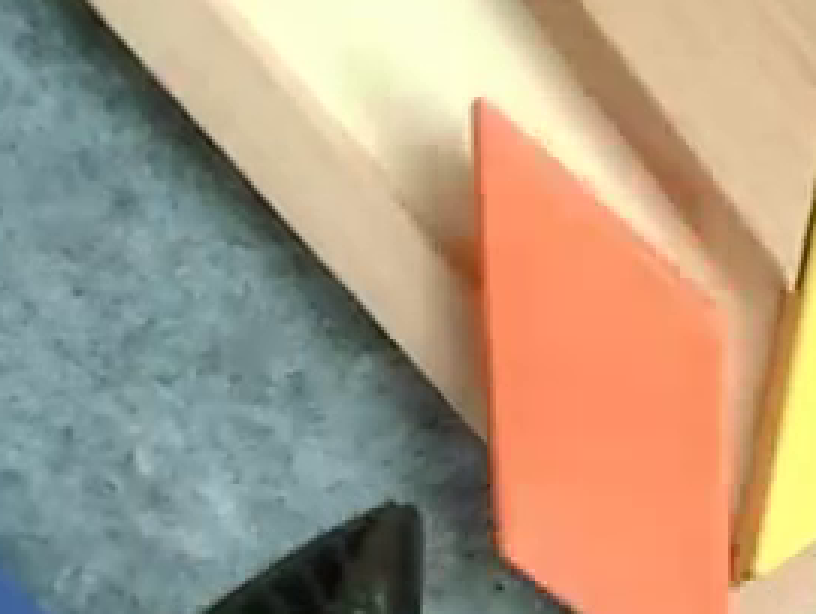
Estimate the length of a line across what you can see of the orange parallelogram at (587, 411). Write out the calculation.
Real span: about 2.6 cm
Endpoints: (491, 418), (729, 402)
Span in pixels = sqrt((729 - 491)^2 + (418 - 402)^2) = 239 px
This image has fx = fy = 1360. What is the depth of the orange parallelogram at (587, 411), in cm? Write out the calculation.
Distance = focal length * real span / span in pixels = 1360 * 2.6 / 239 = 14.8 cm
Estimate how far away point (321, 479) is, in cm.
16.1
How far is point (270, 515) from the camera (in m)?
0.162
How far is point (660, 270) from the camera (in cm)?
14.5
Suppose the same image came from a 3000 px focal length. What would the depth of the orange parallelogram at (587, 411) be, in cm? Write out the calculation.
Distance = focal length * real span / span in pixels = 3000 * 2.6 / 239 = 32.6 cm
